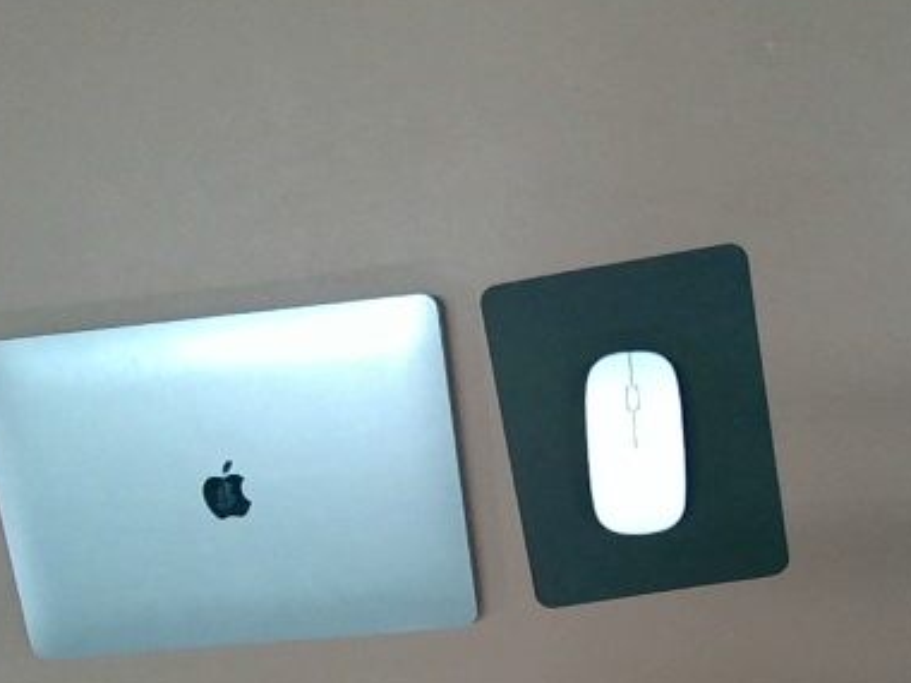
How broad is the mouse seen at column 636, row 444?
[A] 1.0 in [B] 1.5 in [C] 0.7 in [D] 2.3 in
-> [D]
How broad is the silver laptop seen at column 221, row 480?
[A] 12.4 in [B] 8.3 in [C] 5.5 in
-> [B]
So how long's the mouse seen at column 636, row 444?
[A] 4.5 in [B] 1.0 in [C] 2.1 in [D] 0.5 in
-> [A]
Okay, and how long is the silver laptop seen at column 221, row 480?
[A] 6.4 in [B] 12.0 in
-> [B]
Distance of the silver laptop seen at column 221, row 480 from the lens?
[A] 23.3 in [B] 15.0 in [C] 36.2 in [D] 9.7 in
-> [A]
